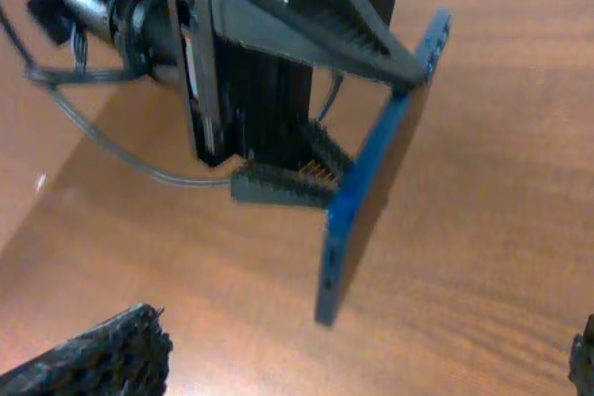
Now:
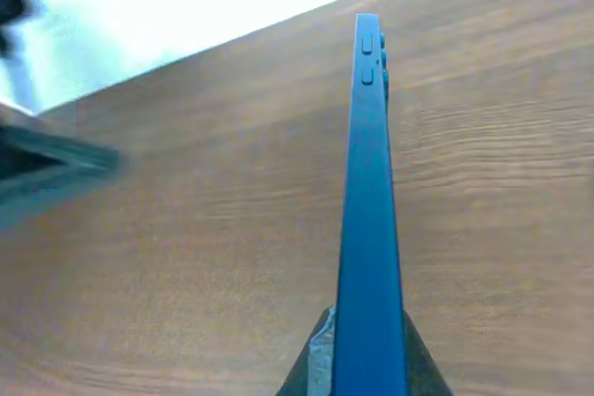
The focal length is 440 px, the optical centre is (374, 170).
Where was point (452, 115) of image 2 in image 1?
[577, 99]
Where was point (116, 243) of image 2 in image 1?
hidden
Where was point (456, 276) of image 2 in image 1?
[547, 232]
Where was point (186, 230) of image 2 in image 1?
hidden
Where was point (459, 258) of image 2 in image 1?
[554, 218]
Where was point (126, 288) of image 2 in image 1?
hidden
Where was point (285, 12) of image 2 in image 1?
out of view
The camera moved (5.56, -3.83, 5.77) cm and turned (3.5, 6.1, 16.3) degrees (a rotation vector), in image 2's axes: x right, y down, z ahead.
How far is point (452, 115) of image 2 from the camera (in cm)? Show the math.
Match in image 1: (577, 99)
Lens distortion: small
Without the rotation = (577, 99) rotated by (-3.5, -6.1, -16.3) degrees = (499, 83)
Parallax in x = 499 − 452 = 47 px
Pixels from centre = 499 − 374 = 125 px
Depth = (focal length × move right − pixels from centre × move ahead) / parallax = (440 × 5.56 − 125 × 5.77) / 47 = (2446.4 − 721.25) / 47 = 1725.15 / 47 = 36.7 cm
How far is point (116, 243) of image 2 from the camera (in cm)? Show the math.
Match in image 1: hidden, so can't triangulate
Estimated depth ≈ 51.1 cm
